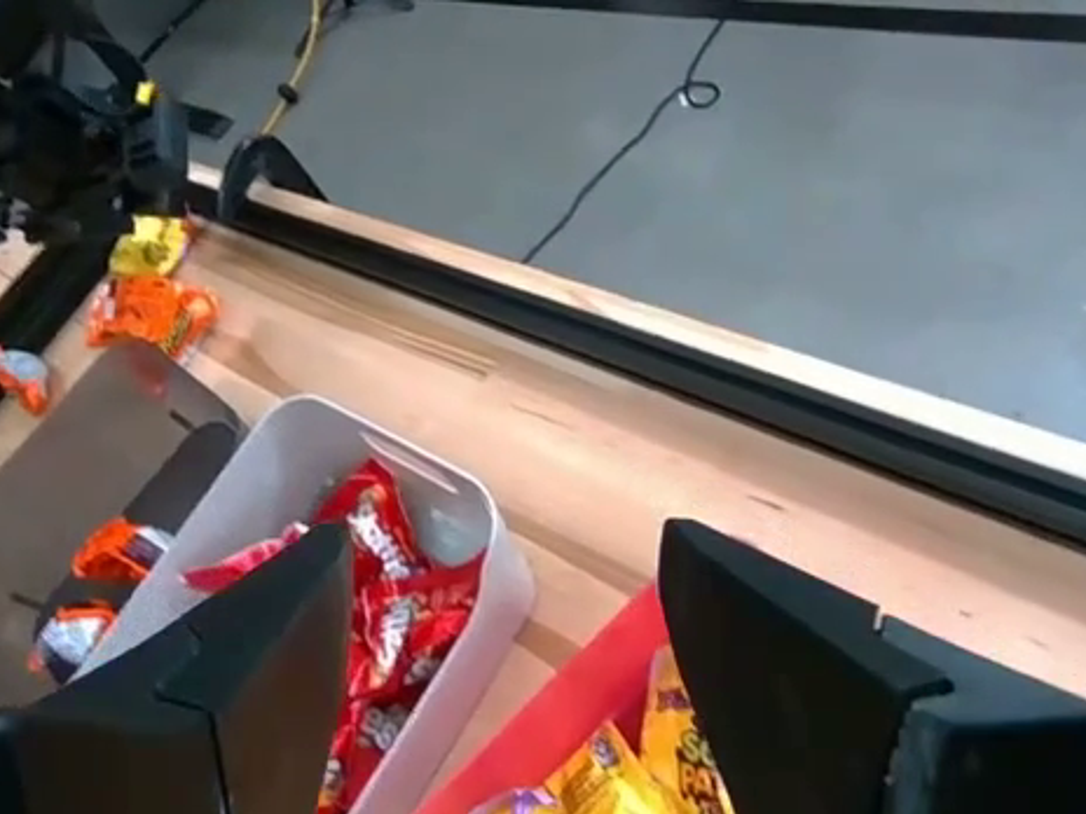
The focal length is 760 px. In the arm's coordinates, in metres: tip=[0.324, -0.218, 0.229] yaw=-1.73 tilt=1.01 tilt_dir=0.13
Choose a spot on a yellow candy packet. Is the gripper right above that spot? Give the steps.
Yellow candy packet: pixel (672, 744)
Where the gripper would land: (722, 782)
Offset right in the picture ≈ -0.015 m
Offset up in the picture ≈ 0.012 m
Picture right, in the arm's axes = (cos(yaw), sin(yaw)) = (cos(-1.73), sin(-1.73)) = (-0.159, -0.987)
Picture up, in the arm's axes = (-sin(yaw), cos(yaw)) = (0.987, -0.159)
Move = offset right * picture right + offset up * picture up = -0.015 * (-0.159, -0.987) + 0.012 * (0.987, -0.159) = (0.014, 0.013) m
New position = tip + move = (0.324, -0.218) + (0.014, 0.013) = (0.338, -0.205) m
Distance to move = sqrt(0.014^2 + 0.013^2) = 0.019 m
Lined up (within 0.02 m)? 0.019 < 0.02, so yes
